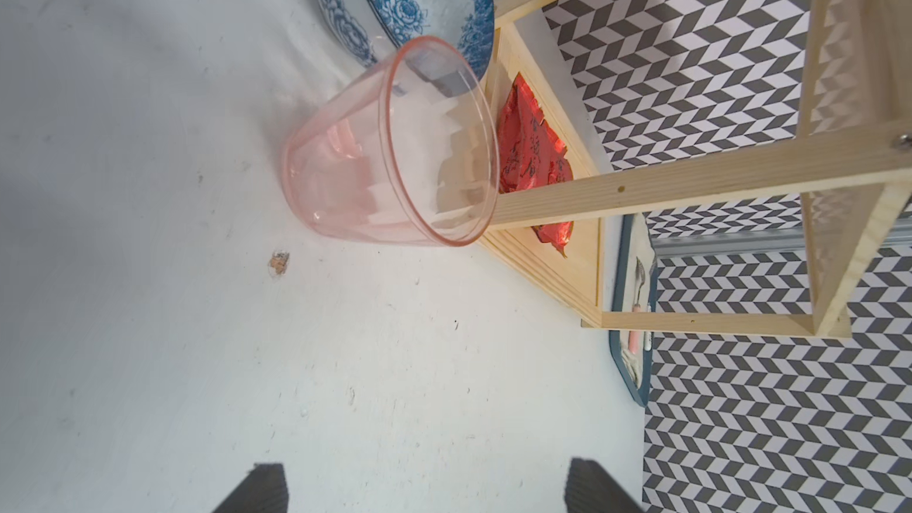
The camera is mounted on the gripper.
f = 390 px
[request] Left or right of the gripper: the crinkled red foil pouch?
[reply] Right.
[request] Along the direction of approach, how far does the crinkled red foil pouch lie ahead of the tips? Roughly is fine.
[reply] 24 centimetres.
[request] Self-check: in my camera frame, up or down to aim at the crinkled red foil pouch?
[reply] Up.
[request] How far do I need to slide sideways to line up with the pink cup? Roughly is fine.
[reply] Left 1 centimetre.
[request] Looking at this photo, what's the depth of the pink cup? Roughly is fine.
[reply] 13 centimetres.
